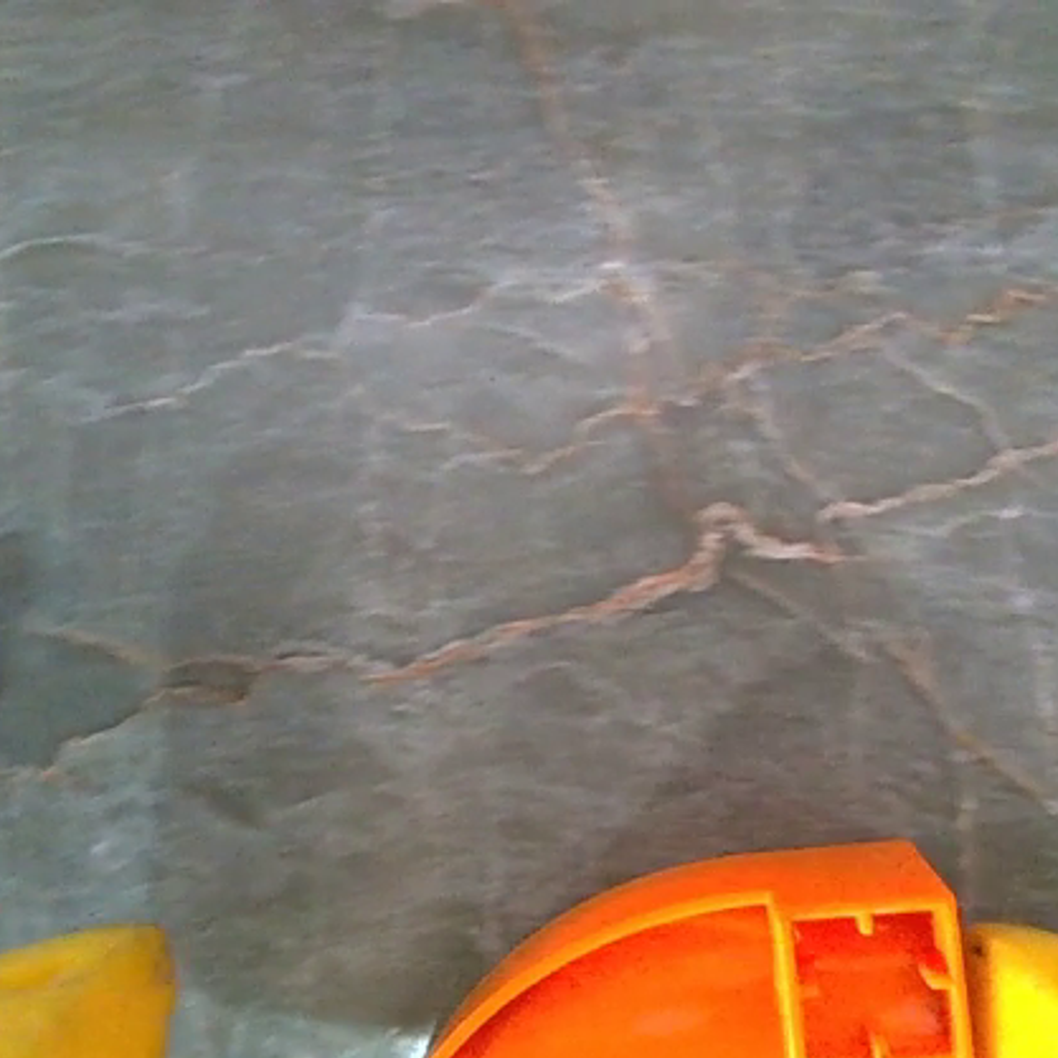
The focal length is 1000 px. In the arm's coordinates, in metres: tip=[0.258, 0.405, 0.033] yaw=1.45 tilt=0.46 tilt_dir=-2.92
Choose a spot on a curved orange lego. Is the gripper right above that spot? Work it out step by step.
Curved orange lego: pixel (734, 1038)
Going straight down, the gripper lands at: (564, 973)
Offset right in the image ≈ 0.016 m
Offset up in the image ≈ -0.004 m
Image right, in the arm's axes = (cos(yaw), sin(yaw)) = (cos(1.45), sin(1.45)) = (0.121, 0.993)
Image up, in the arm's axes = (-sin(yaw), cos(yaw)) = (-0.993, 0.121)
Move = offset right × image right + offset up × image up = 0.016 × (0.121, 0.993) + (-0.004) × (-0.993, 0.121) = (0.006, 0.015) m
Goal = tip + move = (0.258, 0.405) + (0.006, 0.015) = (0.264, 0.420) m
Distance to move = √(0.006² + 0.015²) = 0.016 m
Lined up (within 0.02 m)? 0.016 < 0.02, so yes
